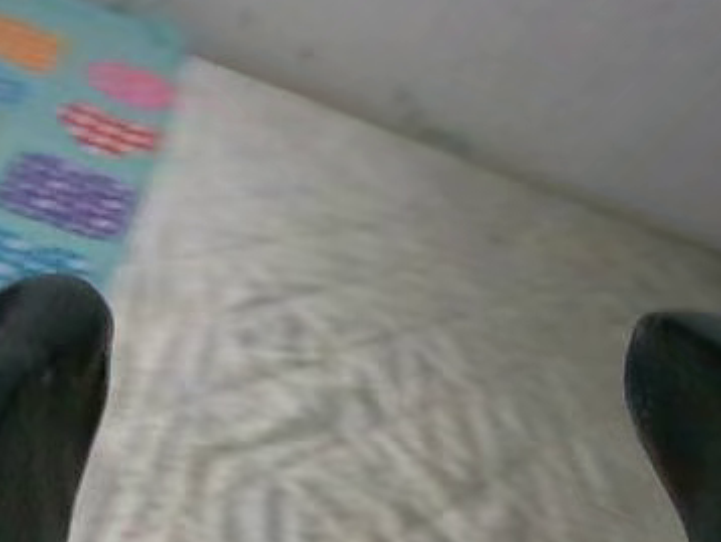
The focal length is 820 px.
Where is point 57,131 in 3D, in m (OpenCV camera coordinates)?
(-0.350, -0.159, 0.930)

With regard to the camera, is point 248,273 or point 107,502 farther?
point 248,273

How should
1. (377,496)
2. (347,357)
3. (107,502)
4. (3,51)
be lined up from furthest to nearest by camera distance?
(3,51) > (347,357) > (377,496) > (107,502)

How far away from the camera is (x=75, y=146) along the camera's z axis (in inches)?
36.36

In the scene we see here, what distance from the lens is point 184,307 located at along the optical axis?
767mm

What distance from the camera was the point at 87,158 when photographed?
3.001ft

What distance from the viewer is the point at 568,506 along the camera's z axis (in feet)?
2.503

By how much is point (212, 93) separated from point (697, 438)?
1.201 meters

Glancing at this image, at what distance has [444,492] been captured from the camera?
0.705 m

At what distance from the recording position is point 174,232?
2.845 ft

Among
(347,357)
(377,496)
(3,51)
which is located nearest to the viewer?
(377,496)

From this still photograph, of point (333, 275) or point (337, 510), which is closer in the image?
point (337, 510)

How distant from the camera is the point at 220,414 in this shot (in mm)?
670

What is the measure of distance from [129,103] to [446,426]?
0.601m

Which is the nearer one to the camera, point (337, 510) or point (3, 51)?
point (337, 510)

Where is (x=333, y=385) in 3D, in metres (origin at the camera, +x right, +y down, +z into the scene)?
(-0.027, 0.108, 0.766)

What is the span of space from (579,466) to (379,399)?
21.6 centimetres

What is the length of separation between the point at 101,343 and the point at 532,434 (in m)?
0.783

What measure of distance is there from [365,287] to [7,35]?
1.942 ft

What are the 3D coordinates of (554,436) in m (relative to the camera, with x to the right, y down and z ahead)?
(0.197, 0.170, 0.851)

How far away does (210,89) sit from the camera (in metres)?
1.240

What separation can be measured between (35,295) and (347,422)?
653 millimetres

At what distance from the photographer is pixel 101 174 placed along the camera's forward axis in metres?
0.900
